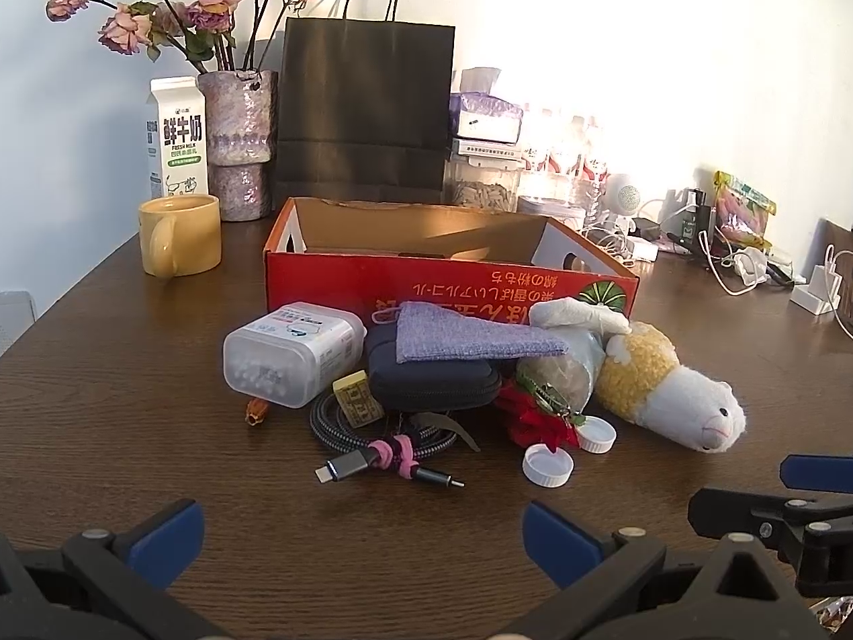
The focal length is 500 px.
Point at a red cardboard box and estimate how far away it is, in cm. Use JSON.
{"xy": [361, 259], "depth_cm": 38.2}
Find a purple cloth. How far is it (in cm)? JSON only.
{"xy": [469, 341], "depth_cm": 28.7}
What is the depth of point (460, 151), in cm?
66.1
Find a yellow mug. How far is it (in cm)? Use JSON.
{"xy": [178, 226], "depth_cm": 49.4}
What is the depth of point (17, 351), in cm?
37.5
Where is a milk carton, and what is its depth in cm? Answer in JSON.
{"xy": [174, 105], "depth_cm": 59.0}
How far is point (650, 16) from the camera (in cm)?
64.8
